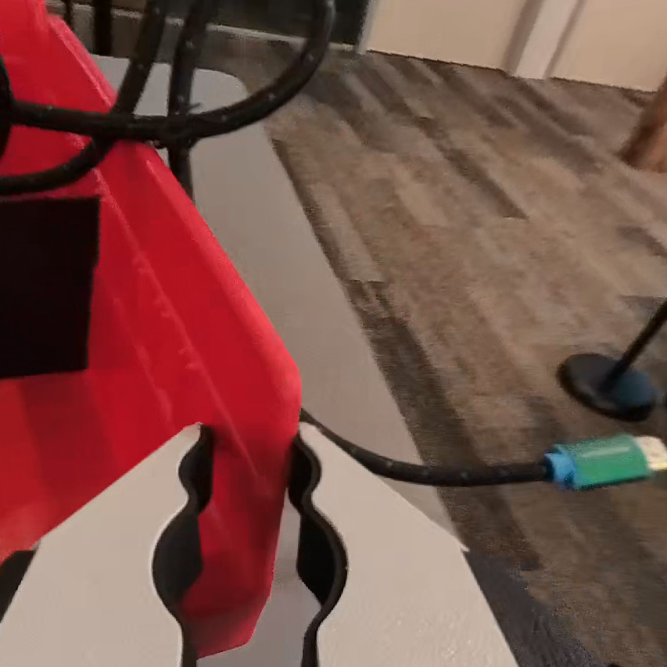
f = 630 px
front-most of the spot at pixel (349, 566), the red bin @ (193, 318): the spot at pixel (349, 566)
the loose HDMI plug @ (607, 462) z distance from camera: 166 mm
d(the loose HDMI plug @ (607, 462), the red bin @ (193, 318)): 111 mm
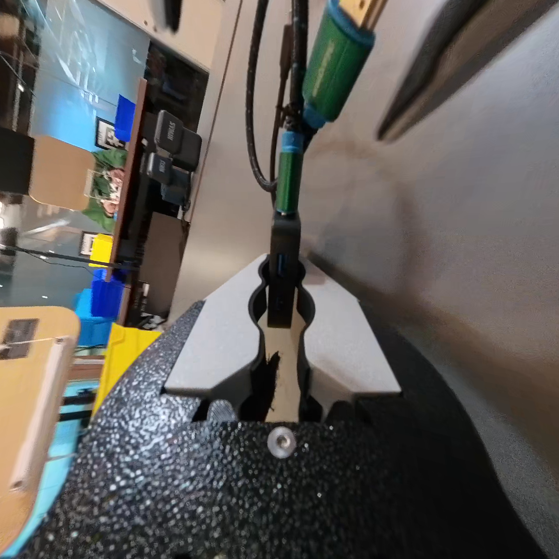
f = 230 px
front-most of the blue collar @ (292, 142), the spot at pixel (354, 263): the blue collar @ (292, 142)
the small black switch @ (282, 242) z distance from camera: 104 mm
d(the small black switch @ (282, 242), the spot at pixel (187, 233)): 474 mm
